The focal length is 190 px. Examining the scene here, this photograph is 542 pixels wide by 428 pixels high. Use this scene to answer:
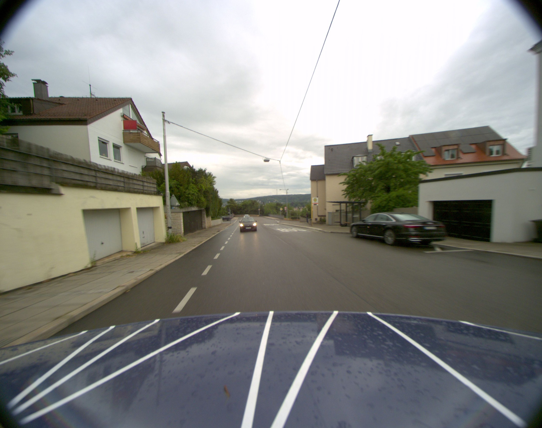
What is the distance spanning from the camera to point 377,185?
16741 millimetres

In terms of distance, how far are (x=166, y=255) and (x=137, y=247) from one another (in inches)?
62.1

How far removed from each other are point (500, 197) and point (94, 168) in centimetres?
1639

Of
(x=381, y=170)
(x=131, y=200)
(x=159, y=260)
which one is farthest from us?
(x=381, y=170)

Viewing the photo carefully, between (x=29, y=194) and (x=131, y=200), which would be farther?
(x=131, y=200)

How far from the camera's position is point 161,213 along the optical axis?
1249 centimetres

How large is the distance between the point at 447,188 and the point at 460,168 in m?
16.5

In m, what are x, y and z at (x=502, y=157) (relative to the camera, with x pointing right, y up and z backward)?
(24.65, 6.30, -20.35)

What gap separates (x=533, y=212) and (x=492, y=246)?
6.47 feet

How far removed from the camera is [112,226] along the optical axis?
819cm

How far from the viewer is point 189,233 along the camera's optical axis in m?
18.8

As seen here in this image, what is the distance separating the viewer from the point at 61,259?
17.6ft

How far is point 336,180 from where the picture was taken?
81.6 feet

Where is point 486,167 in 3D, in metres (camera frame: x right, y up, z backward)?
(23.19, 5.25, -20.61)

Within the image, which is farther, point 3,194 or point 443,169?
point 443,169

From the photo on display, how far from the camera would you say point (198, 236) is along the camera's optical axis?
1705 centimetres

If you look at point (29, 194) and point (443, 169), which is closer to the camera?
point (29, 194)

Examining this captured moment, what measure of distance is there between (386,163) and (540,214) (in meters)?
9.08

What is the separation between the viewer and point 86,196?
6392 mm

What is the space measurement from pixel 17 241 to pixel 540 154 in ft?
56.9

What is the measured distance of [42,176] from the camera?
5238mm

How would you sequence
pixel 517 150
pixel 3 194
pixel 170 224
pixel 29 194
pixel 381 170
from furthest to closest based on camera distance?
1. pixel 517 150
2. pixel 381 170
3. pixel 170 224
4. pixel 29 194
5. pixel 3 194

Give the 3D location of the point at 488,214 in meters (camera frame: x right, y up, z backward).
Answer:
(9.97, 0.09, -8.76)
